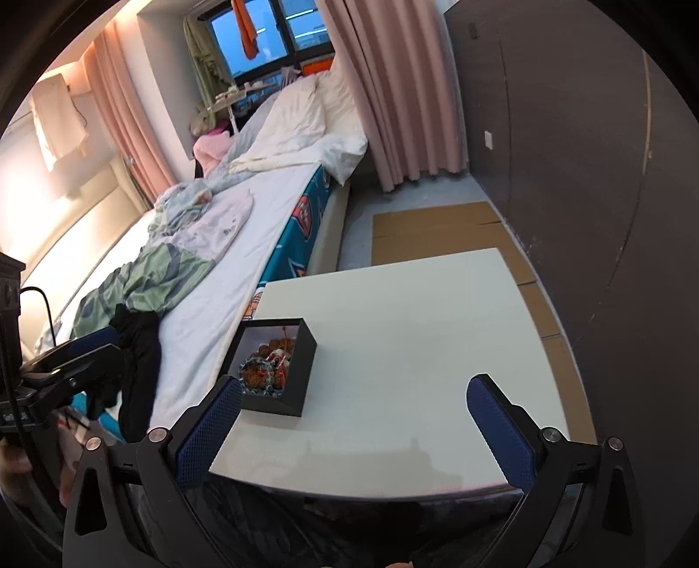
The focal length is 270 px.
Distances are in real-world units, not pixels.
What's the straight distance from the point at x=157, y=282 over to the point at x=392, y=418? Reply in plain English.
About 26.0 inches, straight-line.
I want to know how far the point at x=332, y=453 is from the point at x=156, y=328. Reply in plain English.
About 19.8 inches apart.
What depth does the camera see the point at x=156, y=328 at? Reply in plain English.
Looks like 19.8 inches.
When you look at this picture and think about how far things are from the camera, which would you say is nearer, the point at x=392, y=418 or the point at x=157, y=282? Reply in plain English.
The point at x=392, y=418, I think.
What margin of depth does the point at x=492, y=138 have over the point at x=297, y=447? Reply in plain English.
30.0 inches, approximately.
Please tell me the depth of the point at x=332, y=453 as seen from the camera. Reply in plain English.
I'd say 10.6 inches.
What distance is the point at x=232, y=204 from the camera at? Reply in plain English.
The depth is 37.3 inches.
